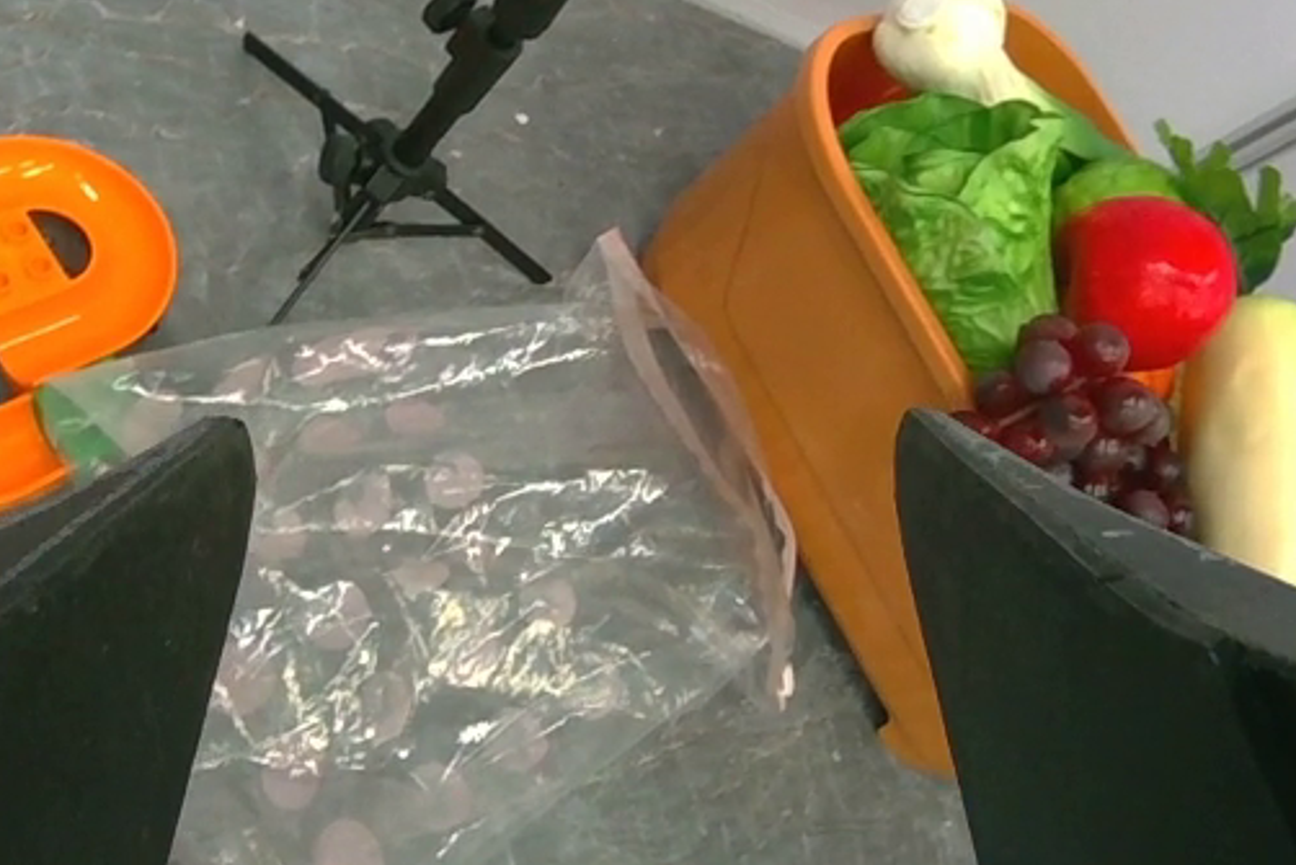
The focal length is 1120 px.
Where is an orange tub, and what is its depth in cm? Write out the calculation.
Location: (773, 256)
Opposite edges: (759, 122), (913, 765)
Span in pixels = sqrt((913 - 759)^2 + (765 - 122)^2) = 661 px
Physical span: about 33.4 cm
Distance = focal length * physical span / span in pixels = 1120 * 33.4 / 661 = 56.6 cm
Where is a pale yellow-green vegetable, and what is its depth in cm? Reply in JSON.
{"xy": [1261, 383], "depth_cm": 48.9}
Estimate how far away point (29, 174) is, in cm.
42.0
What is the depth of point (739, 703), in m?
0.53
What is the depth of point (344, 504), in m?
0.46
